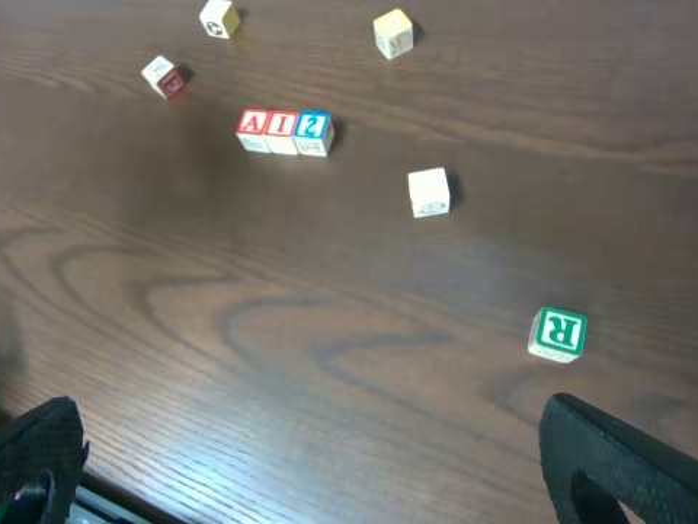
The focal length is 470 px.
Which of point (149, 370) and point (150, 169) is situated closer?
point (149, 370)

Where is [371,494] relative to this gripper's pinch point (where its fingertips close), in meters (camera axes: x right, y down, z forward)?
(0.026, 0.138, 0.258)

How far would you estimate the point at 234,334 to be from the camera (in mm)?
414

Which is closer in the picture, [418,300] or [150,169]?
[418,300]

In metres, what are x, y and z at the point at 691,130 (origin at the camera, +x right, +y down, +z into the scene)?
(0.284, -0.110, 0.419)

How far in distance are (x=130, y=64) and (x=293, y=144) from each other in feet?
0.91

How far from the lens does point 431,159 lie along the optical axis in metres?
0.45

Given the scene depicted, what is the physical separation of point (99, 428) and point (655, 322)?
46.0 cm

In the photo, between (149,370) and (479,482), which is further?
(149,370)

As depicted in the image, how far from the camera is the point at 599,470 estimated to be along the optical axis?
0.08 meters

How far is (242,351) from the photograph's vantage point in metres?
0.41

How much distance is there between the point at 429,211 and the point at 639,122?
196 millimetres

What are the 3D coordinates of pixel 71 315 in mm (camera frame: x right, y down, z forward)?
(-276, 53, 445)

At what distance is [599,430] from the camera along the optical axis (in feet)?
0.27

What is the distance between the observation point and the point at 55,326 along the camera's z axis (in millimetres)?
444

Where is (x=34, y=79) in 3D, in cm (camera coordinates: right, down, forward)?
(-41.7, -24.3, 58.3)

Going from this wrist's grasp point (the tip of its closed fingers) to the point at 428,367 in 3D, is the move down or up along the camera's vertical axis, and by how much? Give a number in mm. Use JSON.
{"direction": "down", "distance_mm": 49}

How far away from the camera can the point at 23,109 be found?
0.56 m

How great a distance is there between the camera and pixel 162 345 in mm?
419

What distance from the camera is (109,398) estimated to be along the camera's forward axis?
0.41 m

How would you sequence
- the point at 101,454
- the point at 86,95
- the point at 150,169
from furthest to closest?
the point at 86,95 → the point at 150,169 → the point at 101,454

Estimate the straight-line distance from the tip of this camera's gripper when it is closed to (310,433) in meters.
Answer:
0.30

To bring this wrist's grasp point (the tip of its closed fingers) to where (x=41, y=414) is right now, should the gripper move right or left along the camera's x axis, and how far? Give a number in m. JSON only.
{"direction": "left", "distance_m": 0.045}

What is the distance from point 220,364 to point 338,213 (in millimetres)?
173

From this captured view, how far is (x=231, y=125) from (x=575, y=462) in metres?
0.48

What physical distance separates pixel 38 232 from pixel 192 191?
186mm

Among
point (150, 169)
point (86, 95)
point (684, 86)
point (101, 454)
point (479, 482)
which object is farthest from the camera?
point (86, 95)
